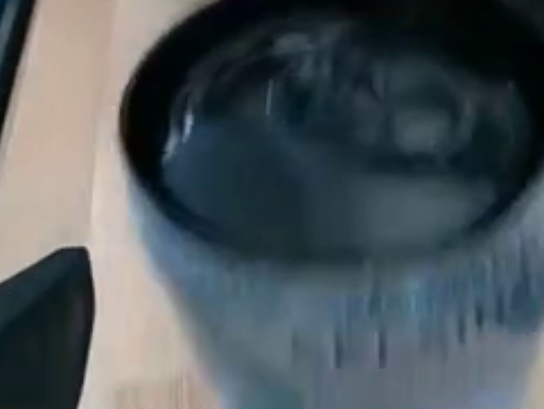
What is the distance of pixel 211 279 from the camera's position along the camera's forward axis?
3.47 inches

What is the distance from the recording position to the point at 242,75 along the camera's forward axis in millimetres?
106

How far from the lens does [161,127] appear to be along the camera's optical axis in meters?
0.10

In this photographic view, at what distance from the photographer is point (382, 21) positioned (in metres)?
0.11

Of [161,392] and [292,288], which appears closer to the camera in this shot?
[292,288]

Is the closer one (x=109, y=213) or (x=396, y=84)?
(x=396, y=84)

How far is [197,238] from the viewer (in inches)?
3.46

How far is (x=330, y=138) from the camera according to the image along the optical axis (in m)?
0.10

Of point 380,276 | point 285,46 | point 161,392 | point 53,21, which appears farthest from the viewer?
point 53,21

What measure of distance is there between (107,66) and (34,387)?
296 mm

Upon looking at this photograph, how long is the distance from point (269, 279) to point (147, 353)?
0.583ft

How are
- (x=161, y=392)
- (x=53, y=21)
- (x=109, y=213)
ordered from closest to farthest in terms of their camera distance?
(x=161, y=392) < (x=109, y=213) < (x=53, y=21)

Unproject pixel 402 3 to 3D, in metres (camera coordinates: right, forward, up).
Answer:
(0.019, 0.106, 0.029)

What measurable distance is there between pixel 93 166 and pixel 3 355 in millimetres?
245

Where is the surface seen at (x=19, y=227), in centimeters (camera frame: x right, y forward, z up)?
(-10.3, 29.9, -0.9)

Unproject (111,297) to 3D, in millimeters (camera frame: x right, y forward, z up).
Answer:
(-58, 269, -33)

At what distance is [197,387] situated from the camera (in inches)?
9.47

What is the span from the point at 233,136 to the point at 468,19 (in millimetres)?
36

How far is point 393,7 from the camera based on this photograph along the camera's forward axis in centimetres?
10.6

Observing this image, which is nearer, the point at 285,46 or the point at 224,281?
the point at 224,281

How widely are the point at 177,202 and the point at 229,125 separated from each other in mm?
15

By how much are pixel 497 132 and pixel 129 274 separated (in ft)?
0.66

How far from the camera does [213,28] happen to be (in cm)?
10.8
